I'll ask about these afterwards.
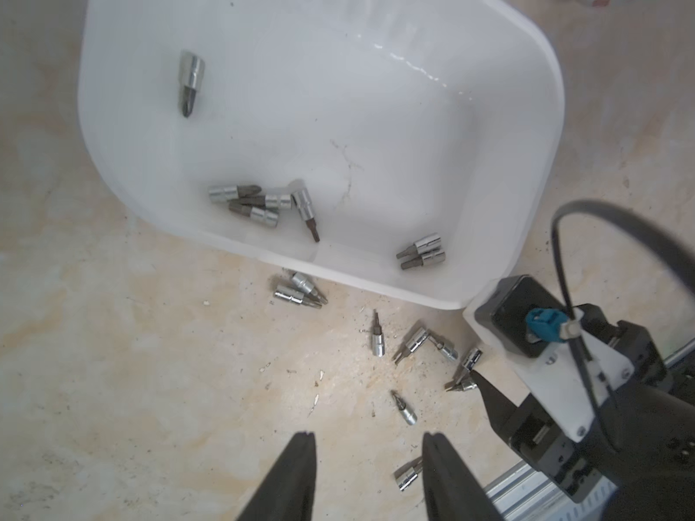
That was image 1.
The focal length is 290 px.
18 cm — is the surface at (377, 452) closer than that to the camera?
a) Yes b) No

b

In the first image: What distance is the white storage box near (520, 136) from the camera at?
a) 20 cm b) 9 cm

a

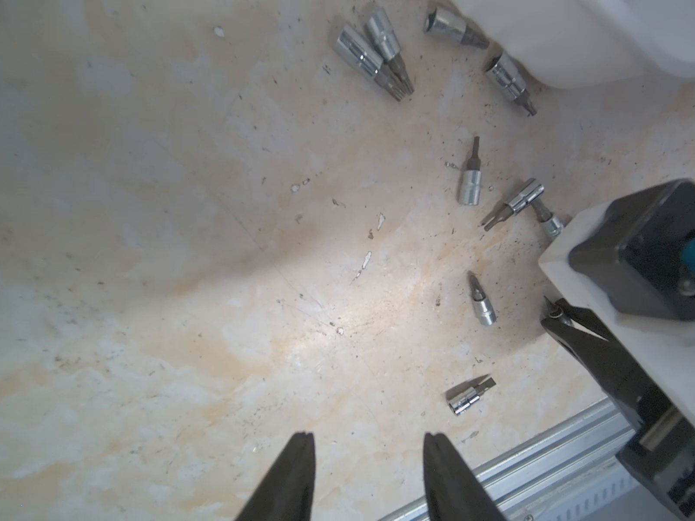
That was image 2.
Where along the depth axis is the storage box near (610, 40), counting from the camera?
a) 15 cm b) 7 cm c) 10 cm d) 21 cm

c

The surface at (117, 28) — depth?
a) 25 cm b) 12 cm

b

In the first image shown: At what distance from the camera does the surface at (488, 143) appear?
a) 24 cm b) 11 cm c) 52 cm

a

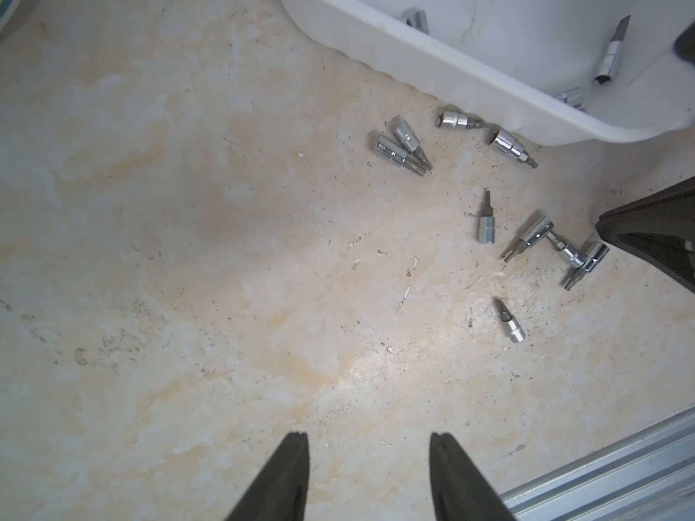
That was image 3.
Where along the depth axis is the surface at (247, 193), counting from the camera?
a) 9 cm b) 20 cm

b

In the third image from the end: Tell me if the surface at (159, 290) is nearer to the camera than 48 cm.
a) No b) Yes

b

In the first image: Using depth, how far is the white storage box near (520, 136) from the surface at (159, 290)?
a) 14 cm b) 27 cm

b

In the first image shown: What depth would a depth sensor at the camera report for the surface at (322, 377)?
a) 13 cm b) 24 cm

b

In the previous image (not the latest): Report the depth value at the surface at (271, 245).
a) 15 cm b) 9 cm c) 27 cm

a

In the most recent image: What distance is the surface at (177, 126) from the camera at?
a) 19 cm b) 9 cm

a

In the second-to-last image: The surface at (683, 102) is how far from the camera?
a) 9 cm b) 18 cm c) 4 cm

b

